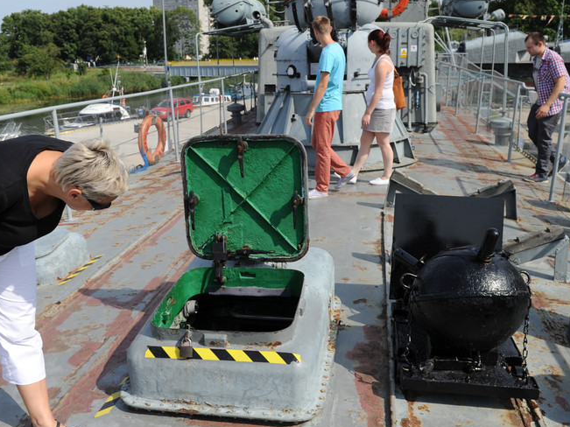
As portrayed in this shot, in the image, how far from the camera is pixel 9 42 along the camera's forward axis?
77.4m

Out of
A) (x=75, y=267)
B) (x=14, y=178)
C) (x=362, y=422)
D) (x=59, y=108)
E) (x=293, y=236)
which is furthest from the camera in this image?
(x=59, y=108)

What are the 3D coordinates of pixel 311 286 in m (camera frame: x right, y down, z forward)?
(0.17, 0.48, 3.44)

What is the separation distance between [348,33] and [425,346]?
6.40m

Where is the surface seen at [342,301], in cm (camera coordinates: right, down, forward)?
(46, 71, 422)

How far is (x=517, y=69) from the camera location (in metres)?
34.3

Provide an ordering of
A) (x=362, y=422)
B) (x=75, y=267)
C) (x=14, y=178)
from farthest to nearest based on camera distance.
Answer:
(x=75, y=267) > (x=362, y=422) > (x=14, y=178)

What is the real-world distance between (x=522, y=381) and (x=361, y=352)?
3.27ft

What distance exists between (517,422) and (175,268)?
313 centimetres

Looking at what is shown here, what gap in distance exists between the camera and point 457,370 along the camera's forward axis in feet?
9.82

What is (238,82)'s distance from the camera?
27031 mm

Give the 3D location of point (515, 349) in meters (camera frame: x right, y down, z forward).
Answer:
(1.39, 0.82, 3.19)

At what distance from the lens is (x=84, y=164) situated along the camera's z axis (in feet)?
6.87

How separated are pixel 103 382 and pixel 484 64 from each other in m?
40.8

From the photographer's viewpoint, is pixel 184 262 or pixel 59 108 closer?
pixel 184 262

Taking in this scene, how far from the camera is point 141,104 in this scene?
184 feet

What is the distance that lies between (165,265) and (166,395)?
7.27 ft

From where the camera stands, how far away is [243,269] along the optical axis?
11.8 feet

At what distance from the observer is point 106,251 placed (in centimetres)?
532

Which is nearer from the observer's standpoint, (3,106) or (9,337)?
(9,337)

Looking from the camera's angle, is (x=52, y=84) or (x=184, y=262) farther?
(x=52, y=84)

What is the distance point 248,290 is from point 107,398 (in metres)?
1.12

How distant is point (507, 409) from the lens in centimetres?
293
